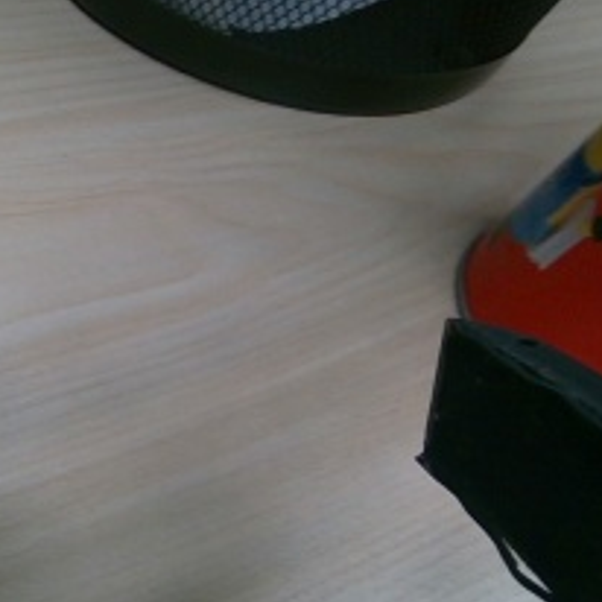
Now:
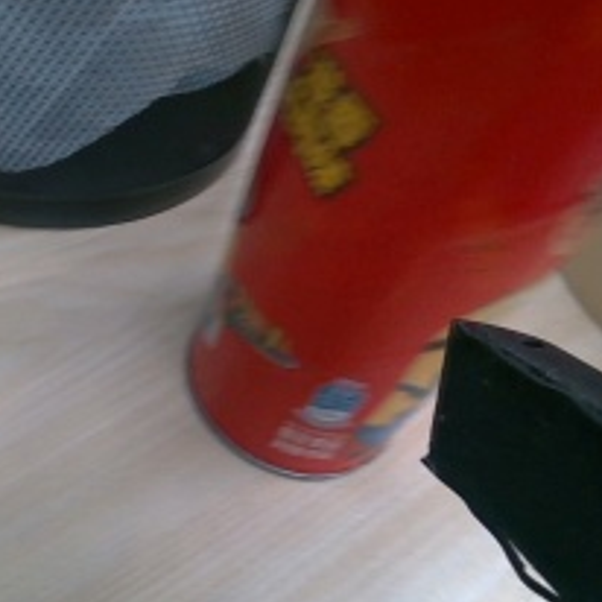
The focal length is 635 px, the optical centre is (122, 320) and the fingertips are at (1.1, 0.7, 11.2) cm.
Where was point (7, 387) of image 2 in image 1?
[249, 277]
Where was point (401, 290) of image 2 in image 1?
out of view
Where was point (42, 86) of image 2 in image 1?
out of view
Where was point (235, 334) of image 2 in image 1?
out of view
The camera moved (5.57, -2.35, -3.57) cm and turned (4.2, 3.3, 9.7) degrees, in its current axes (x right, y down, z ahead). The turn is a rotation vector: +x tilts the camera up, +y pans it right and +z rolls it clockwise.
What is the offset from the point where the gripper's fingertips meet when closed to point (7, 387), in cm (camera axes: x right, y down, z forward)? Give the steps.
In image 1: (249, 277)
Lens distortion: small
Without the rotation = (249, 277) rotated by (-4.2, -3.3, -9.7) degrees = (206, 306)
Parallax in x = 206 - 7 = 199 px
Pixels from centre = 206 - 122 = 84 px
Depth = (focal length * move right - pixels from centre * move ahead) / parallax = (635 * 5.57 - 84 * (-3.57)) / 199 = (3536.95 - (-299.88)) / 199 = 3836.83 / 199 = 19.3 cm
Right of the camera = (x - centre x) * depth / focal length = (7 - 122) * 19.3 / 635 = -3.5 cm
Down from the camera = (y - centre y) * depth / focal length = (387 - 320) * 19.3 / 635 = 2.0 cm
Offset = (right, down, depth) - fingertips = (-3.5, 2.0, 19.3) - (1.1, 0.7, 11.2) = (-4.6, 1.3, 8.1) cm
Is that point where the fingertips would close? no
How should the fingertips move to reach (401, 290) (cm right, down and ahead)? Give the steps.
In image 1: out of view, so can't triangulate
Depth by eye ~ 12.1 cm
Right of the camera = (x - centre x) * depth / focal length = (401 - 122) * 12.1 / 635 = 5.3 cm
Down from the camera = (y - centre y) * depth / focal length = (290 - 320) * 12.1 / 635 = -0.6 cm
Offset = (right, down, depth) - fingertips = (5.3, -0.6, 12.1) - (1.1, 0.7, 11.2) = (4.2, -1.3, 0.9) cm
Is that point where the fingertips would close? maybe
